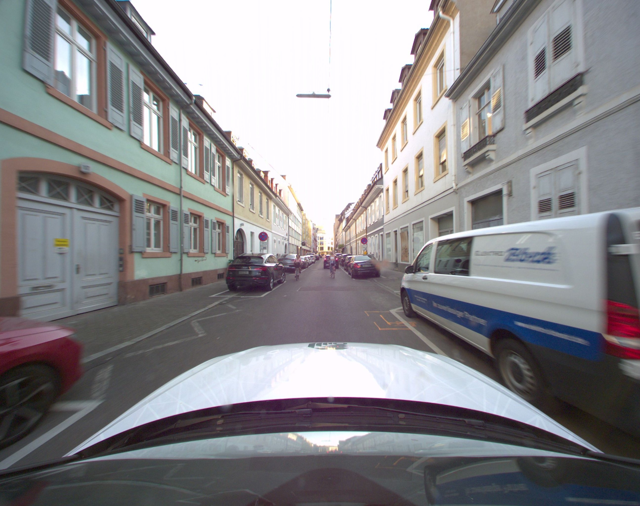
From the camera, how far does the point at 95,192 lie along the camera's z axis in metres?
6.51

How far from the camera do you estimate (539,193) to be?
20.2 ft

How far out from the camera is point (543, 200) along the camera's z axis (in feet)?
20.0

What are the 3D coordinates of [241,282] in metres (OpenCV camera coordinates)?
(-3.36, 1.22, 9.67)

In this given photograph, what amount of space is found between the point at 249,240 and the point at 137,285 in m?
11.4

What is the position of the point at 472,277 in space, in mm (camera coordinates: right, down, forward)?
(1890, 329, 3051)

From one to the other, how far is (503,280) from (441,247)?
1615 millimetres

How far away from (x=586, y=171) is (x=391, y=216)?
1503cm

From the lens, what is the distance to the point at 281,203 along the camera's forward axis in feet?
96.1

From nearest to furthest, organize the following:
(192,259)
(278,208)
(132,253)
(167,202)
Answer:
(132,253) < (167,202) < (192,259) < (278,208)

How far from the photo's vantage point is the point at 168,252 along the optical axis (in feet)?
30.1

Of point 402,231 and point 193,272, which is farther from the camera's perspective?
point 402,231

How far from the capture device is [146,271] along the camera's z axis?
26.4 ft

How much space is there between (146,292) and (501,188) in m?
12.0

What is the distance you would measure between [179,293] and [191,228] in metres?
3.21

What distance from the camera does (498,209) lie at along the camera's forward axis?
8055mm

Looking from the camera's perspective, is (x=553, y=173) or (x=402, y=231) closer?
(x=553, y=173)

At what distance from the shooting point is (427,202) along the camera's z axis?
1297 cm

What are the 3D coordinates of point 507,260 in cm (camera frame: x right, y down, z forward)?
(194, 10, 253)

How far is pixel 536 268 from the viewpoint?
218 cm

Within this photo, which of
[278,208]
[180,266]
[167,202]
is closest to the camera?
[167,202]

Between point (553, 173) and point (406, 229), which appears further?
point (406, 229)

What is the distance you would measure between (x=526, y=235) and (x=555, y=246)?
1.18 feet
